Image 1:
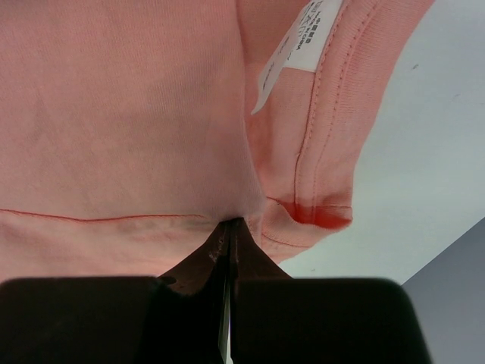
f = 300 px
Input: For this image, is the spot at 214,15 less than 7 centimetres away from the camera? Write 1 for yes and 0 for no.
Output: 0
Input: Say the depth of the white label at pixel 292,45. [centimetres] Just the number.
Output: 10.2
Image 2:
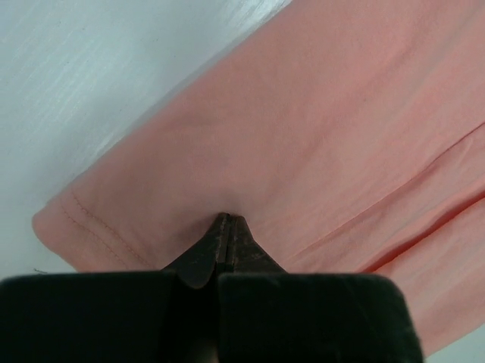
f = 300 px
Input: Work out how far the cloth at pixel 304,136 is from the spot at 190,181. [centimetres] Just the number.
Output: 5.8
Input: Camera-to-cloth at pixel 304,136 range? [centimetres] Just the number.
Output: 14.1
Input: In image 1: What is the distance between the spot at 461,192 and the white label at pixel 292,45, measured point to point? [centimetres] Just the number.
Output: 15.8
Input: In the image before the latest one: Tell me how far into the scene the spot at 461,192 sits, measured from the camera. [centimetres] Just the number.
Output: 18.8
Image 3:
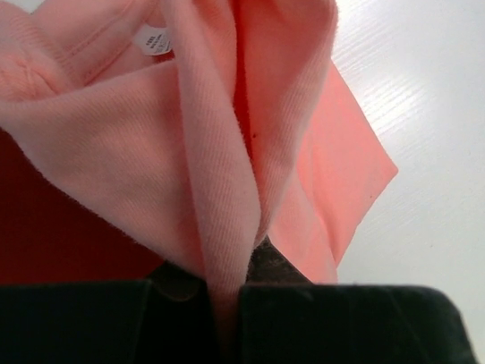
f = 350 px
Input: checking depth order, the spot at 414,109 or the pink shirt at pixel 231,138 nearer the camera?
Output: pink shirt at pixel 231,138
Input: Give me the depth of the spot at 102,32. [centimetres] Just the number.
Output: 22.0
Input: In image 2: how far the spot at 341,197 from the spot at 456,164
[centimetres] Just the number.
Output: 6.7
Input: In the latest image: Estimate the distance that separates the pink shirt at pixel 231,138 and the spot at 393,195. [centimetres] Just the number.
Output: 27.7
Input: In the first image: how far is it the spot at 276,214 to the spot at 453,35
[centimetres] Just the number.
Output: 10.1
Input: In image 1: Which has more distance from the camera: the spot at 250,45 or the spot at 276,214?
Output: spot at 276,214
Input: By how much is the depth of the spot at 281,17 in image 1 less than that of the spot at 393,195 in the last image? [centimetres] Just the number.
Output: 23.3
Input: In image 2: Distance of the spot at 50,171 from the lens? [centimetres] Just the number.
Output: 13.2
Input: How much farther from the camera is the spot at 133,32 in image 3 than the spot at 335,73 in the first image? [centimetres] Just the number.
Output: 12.0
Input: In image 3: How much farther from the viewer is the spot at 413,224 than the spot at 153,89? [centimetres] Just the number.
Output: 24.0
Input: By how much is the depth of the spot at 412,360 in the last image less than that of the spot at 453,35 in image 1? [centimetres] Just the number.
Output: 7.9
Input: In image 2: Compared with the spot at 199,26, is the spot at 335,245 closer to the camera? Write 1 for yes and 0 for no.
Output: 0
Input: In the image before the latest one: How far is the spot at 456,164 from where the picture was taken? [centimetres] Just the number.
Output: 16.0
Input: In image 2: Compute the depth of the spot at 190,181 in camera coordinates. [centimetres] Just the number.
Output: 14.0
